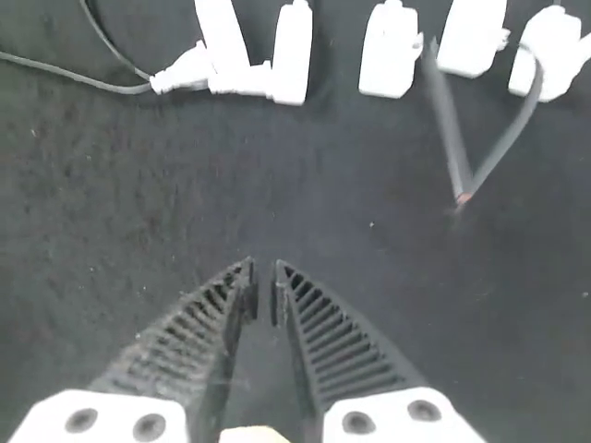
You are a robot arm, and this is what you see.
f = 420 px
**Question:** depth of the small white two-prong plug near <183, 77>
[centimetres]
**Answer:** About 25.0 centimetres

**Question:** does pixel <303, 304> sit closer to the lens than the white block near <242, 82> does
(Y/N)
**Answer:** Y

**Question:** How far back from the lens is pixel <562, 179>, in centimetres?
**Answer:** About 26.2 centimetres

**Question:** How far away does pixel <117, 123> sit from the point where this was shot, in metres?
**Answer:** About 0.258 metres

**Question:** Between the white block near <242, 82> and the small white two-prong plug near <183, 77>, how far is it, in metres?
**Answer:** About 0.035 metres

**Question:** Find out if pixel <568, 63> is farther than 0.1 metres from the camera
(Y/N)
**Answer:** Y

